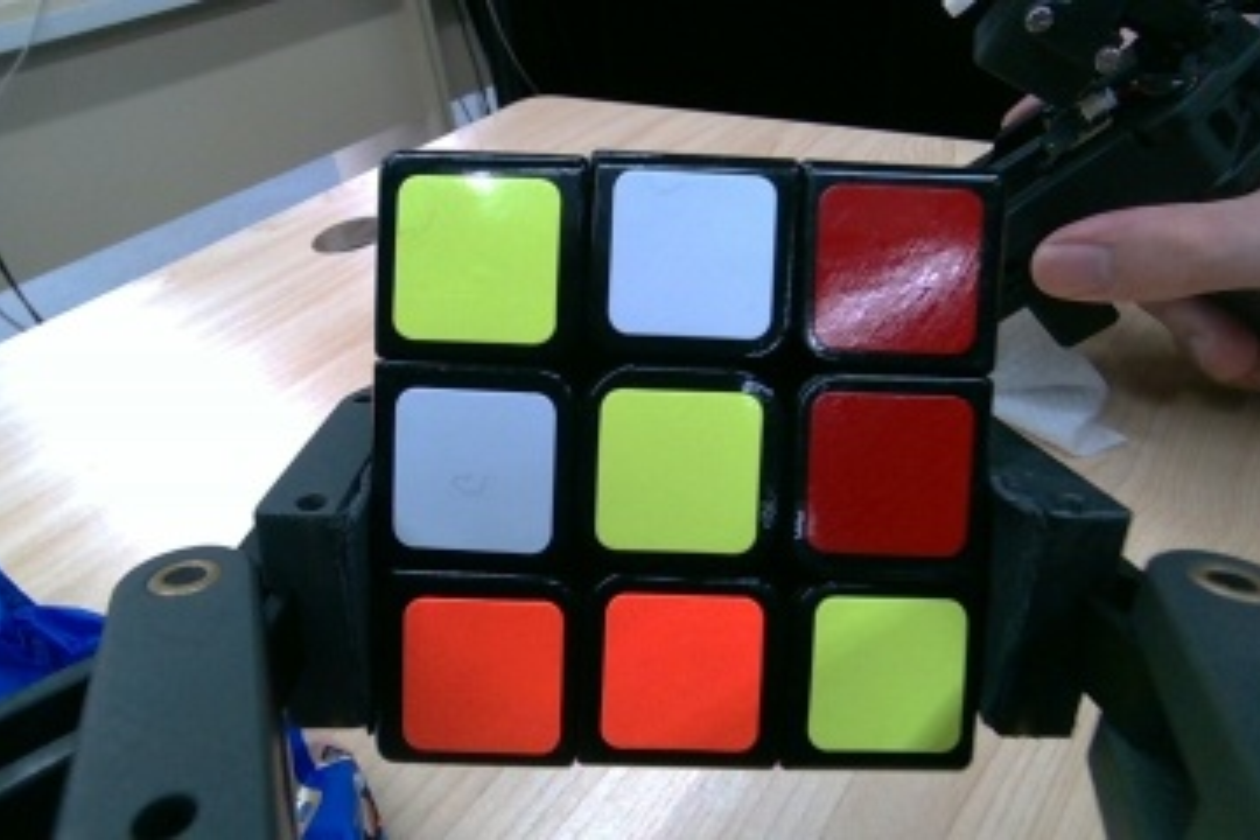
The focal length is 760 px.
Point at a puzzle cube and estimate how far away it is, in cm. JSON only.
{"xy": [680, 460], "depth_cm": 7.5}
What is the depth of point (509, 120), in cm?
58.3
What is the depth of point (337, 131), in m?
1.700
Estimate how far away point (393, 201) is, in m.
0.074
